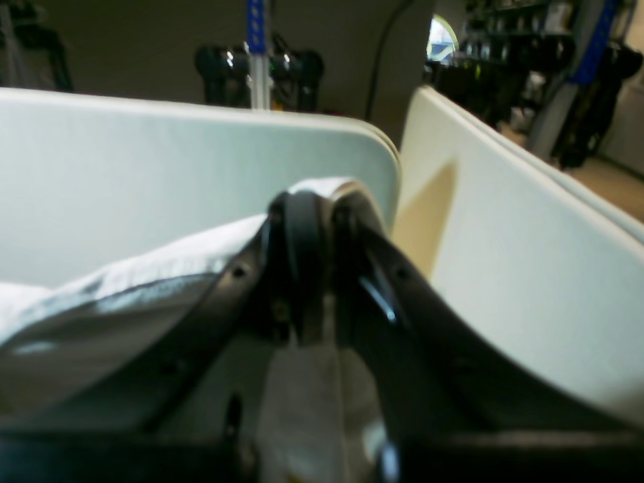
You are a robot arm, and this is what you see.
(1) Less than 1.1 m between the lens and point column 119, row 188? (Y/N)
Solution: Y
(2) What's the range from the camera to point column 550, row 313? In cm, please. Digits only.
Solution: 27.7
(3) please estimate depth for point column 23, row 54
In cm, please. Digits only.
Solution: 124.4
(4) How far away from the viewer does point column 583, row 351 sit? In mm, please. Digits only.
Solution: 248
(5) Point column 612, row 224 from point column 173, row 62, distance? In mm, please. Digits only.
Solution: 1410
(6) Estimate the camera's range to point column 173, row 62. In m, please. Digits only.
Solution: 1.285
